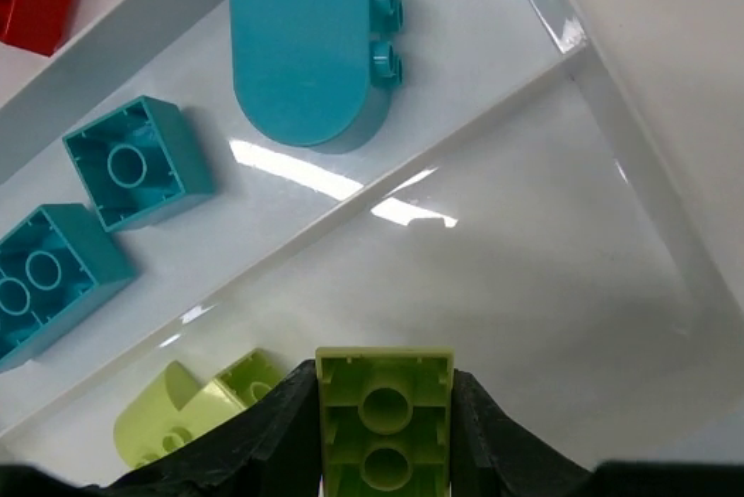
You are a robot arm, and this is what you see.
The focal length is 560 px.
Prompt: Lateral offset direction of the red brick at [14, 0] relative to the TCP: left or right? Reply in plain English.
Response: Left, judging by the image.

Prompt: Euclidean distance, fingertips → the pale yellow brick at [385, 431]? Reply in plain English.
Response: It measures 2 cm.

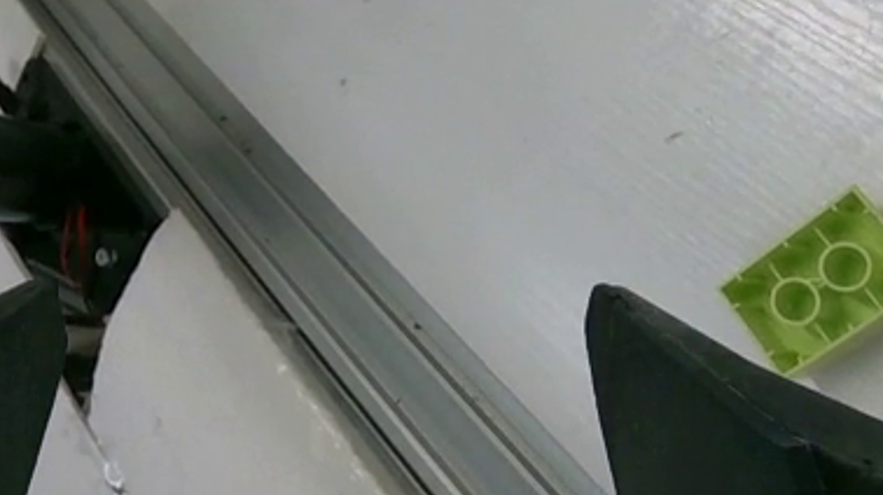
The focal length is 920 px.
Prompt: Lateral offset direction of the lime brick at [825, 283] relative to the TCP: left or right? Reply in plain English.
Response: Right, judging by the image.

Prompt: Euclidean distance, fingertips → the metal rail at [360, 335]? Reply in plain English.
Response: It measures 25 cm.

